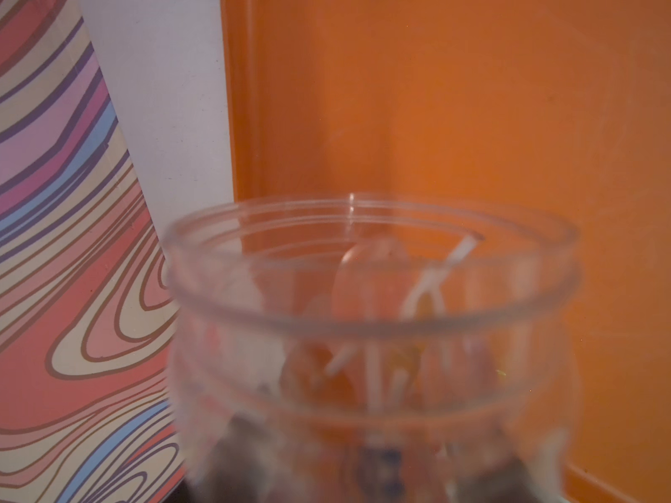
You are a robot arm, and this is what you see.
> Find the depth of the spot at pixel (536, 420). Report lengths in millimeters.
135
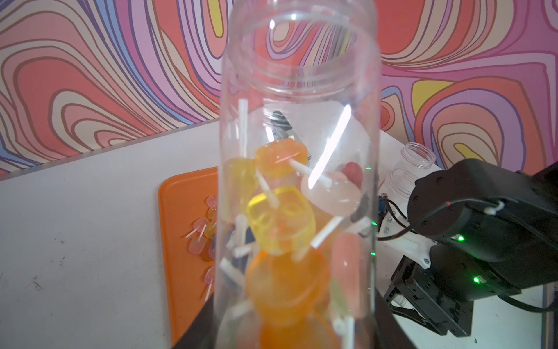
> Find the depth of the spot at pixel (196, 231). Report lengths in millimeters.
314
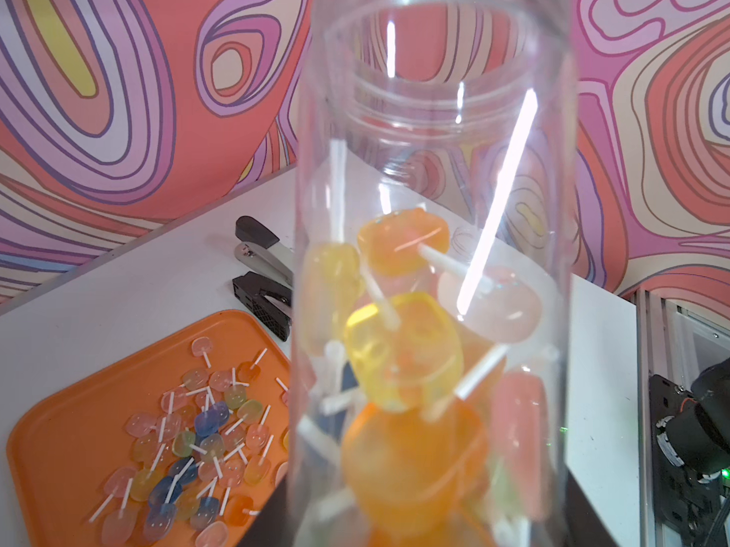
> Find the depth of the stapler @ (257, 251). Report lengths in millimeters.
490
